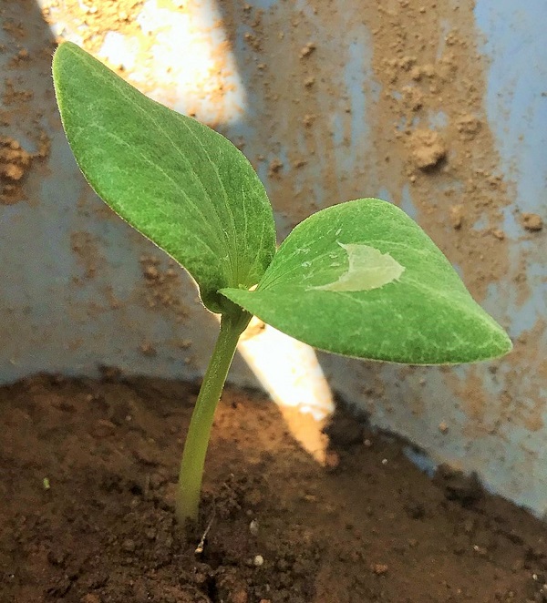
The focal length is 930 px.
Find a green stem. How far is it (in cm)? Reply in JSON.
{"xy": [205, 416], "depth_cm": 15.7}
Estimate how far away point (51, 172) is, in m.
0.208
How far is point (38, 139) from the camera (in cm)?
20.6
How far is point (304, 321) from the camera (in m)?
0.115
